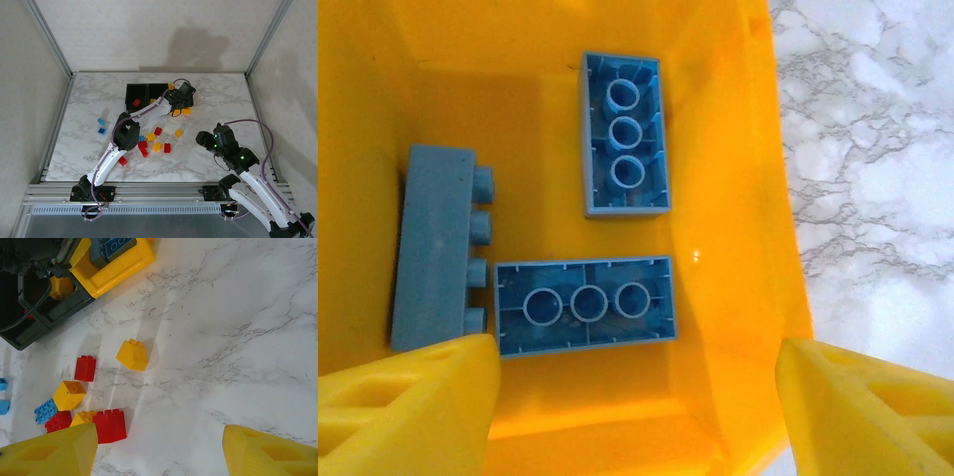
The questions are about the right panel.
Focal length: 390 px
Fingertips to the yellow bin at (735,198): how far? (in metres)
0.055m in a straight line.

